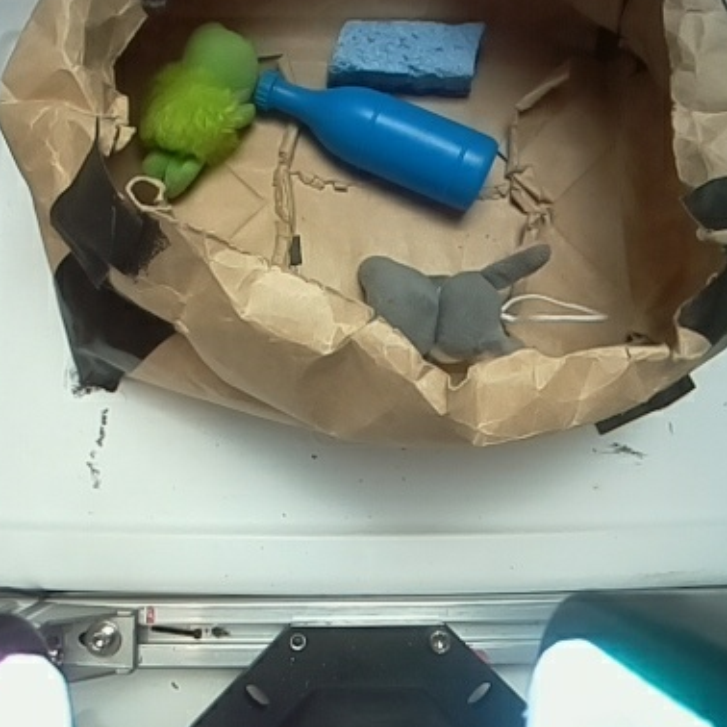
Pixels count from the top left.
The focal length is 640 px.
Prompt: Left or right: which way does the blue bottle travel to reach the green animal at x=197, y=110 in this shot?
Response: left

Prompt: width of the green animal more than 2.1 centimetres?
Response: yes

